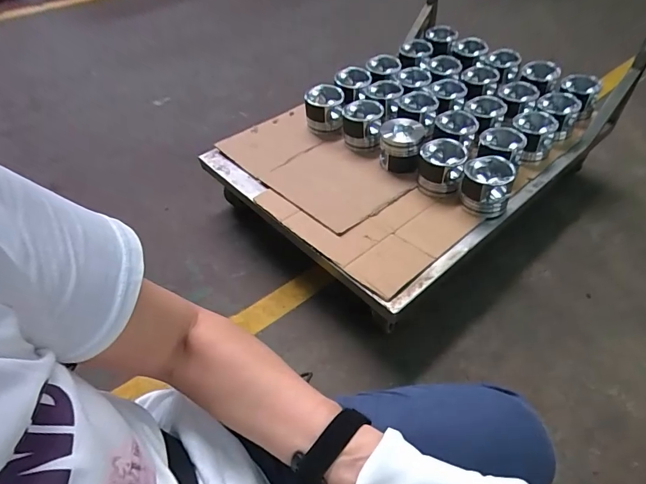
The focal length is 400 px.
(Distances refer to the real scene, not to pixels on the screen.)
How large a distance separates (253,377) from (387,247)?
595mm

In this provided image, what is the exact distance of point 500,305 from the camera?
94.4 cm

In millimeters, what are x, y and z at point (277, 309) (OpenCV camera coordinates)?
(-109, 172, 1014)

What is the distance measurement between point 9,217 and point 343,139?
101.0cm

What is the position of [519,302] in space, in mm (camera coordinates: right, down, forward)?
(493, 150, 953)

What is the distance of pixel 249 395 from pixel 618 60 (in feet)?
7.46

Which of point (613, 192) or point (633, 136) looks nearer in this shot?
point (613, 192)

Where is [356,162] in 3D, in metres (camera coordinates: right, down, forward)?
(0.095, -0.211, 1.100)

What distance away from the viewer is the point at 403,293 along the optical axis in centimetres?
78.8

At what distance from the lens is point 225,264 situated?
1.15 m

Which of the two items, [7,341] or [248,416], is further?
[248,416]

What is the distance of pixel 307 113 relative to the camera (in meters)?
1.17

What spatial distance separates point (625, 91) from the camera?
1.10 metres

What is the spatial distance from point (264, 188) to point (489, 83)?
30.41 inches

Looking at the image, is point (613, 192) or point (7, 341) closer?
point (7, 341)

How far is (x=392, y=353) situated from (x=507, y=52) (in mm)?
1041

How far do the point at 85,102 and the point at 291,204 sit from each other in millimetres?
1229

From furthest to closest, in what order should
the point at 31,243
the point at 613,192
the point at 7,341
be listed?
the point at 613,192 > the point at 31,243 > the point at 7,341

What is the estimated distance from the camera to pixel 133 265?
288 millimetres

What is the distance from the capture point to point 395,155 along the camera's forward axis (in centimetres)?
103.2

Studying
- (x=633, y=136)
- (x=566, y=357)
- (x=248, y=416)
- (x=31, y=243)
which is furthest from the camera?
(x=633, y=136)

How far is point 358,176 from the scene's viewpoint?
3.482 feet

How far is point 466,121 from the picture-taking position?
1.07 m
